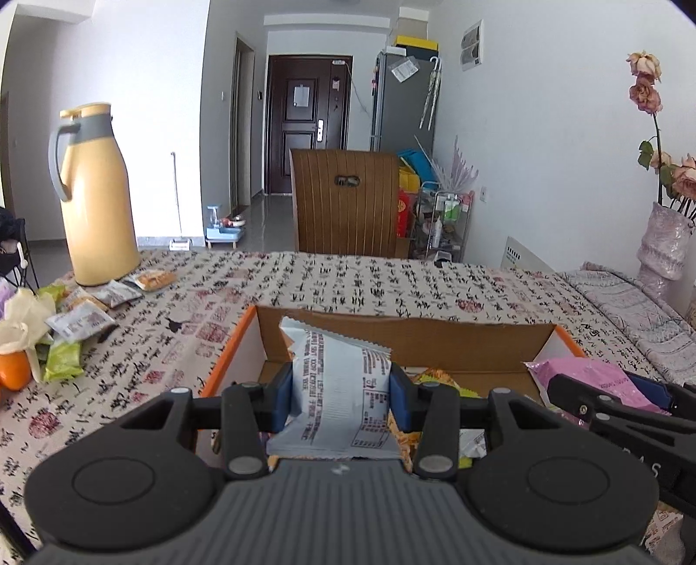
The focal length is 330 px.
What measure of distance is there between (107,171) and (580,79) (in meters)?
1.430

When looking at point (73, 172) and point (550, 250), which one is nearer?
point (73, 172)

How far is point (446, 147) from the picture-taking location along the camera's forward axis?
2325 mm

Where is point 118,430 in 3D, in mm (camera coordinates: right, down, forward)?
(-55, 34, 60)

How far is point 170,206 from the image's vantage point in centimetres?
243.6

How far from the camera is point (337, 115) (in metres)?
4.067

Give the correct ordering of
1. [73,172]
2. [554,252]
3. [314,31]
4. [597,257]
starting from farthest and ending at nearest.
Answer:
[314,31] > [554,252] > [597,257] > [73,172]

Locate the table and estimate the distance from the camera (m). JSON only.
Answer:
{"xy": [370, 283], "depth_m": 0.516}

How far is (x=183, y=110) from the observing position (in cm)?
207.2

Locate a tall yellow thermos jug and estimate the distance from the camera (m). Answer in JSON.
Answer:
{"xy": [94, 196], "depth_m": 0.392}

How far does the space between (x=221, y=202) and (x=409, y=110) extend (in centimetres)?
197.0

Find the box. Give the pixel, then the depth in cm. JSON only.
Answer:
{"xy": [470, 348], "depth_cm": 31.1}

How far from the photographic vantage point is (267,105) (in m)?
3.955

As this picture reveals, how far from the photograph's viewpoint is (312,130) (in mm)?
4160

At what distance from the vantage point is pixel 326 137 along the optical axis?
4.211m

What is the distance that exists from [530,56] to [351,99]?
3365mm

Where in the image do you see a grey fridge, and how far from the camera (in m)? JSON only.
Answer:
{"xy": [403, 100], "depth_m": 2.506}

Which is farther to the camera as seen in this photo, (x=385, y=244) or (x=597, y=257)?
(x=385, y=244)

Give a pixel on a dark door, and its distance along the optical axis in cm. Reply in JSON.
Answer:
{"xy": [307, 122], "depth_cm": 411.1}

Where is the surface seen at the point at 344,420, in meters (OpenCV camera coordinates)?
(0.001, 0.050, 0.118)

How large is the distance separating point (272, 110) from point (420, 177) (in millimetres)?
2772

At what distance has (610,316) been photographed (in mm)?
446

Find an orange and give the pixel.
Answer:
(15,370)
